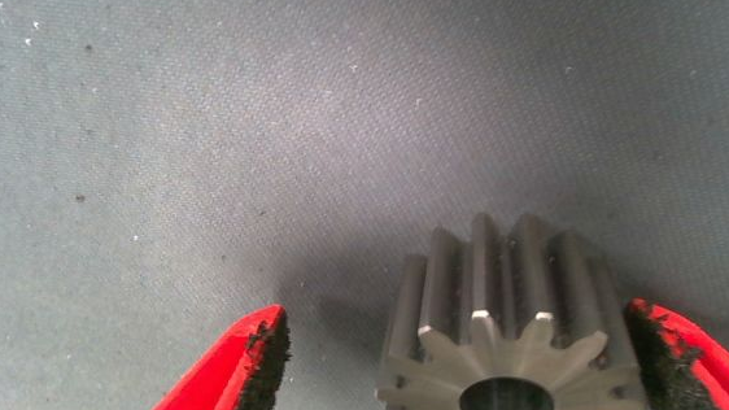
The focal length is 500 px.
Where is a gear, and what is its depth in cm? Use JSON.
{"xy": [509, 365], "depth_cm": 7.4}
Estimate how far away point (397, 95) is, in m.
0.078
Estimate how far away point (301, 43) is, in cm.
7.6
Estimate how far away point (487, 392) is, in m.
0.086
